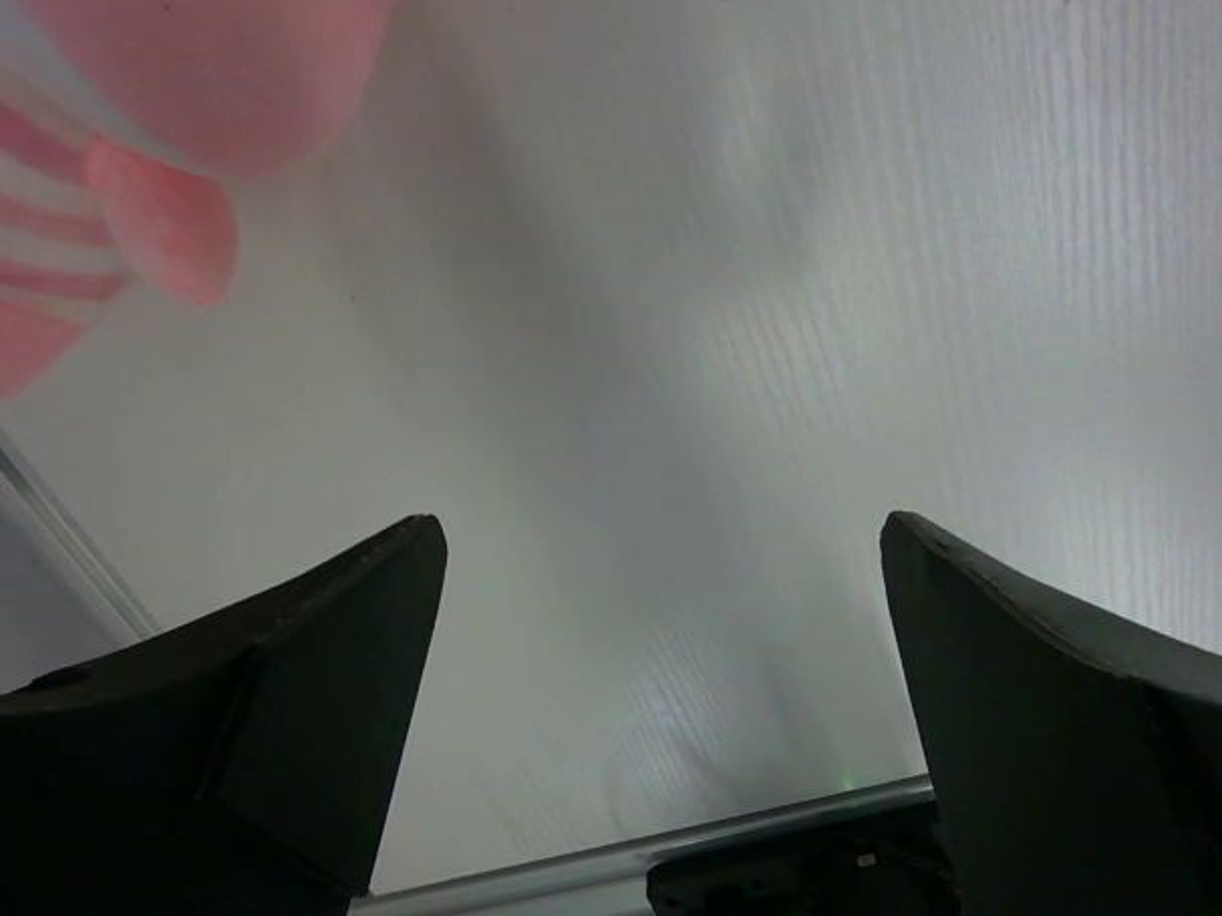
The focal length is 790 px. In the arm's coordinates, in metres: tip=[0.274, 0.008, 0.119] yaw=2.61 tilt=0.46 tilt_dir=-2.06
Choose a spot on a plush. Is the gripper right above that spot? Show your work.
Plush: pixel (168, 75)
Going straight down, the gripper lands at: (671, 359)
Offset right in the image ≈ -0.088 m
Offset up in the image ≈ 0.081 m
Image right, in the arm's axes = (cos(yaw), sin(yaw)) = (cos(2.61), sin(2.61)) = (-0.862, 0.507)
Image up, in the arm's axes = (-sin(yaw), cos(yaw)) = (-0.507, -0.862)
Move = offset right · image right + offset up · image up = -0.088 · (-0.862, 0.507) + 0.081 · (-0.507, -0.862) = (0.035, -0.114) m
Goal = tip + move = (0.274, 0.008) + (0.035, -0.114) = (0.309, -0.106) m
Length of the move = √(0.035² + (-0.114)²) = 0.119 m
Lined up (within 0.02 m)? 0.119 ≥ 0.02, so no
